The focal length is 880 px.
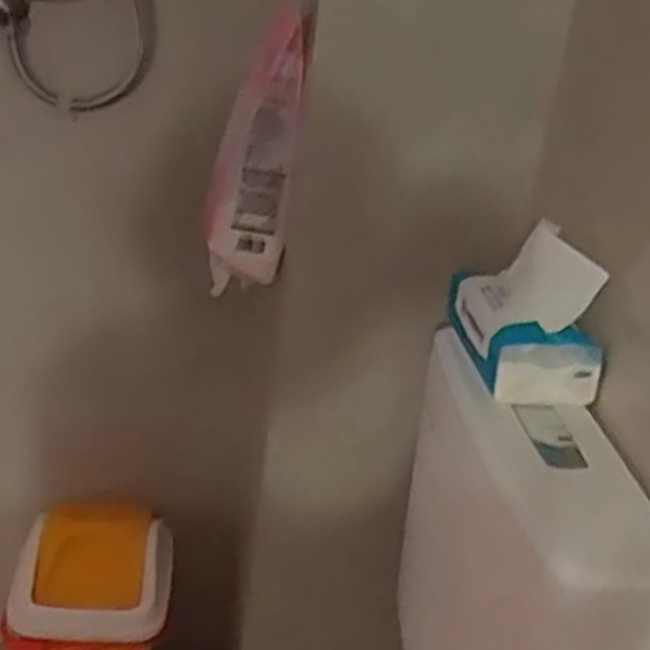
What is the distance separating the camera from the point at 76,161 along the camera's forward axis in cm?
121.5

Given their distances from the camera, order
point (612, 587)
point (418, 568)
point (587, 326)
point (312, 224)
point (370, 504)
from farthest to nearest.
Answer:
point (370, 504)
point (312, 224)
point (418, 568)
point (587, 326)
point (612, 587)

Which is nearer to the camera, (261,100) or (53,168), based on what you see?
(261,100)

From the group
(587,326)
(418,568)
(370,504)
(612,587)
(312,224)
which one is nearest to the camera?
(612,587)

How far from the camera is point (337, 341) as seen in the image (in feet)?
3.352

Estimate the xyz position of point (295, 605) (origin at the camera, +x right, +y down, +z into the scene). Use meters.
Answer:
(-0.042, 0.392, 1.253)

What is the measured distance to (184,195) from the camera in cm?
133.1

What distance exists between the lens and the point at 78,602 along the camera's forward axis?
1.216 meters

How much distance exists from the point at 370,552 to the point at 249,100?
0.618 m

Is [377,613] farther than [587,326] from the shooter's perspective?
Yes

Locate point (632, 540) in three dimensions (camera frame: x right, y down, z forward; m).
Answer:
(0.198, 0.138, 0.586)

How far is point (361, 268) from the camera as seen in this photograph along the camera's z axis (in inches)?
39.10

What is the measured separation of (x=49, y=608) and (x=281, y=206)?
0.658m

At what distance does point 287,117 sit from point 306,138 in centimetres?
3.1

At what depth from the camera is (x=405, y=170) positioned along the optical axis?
0.958 metres

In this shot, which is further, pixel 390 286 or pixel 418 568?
pixel 390 286

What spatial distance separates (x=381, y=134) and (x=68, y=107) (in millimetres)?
422

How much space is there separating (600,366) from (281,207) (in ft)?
1.266

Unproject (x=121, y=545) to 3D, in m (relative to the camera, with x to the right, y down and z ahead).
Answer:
(-0.289, 0.312, 1.250)

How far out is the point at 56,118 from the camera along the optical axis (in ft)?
3.662

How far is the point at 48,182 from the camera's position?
1.259 meters

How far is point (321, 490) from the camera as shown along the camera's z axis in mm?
1151

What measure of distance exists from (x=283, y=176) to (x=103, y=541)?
61.7 cm
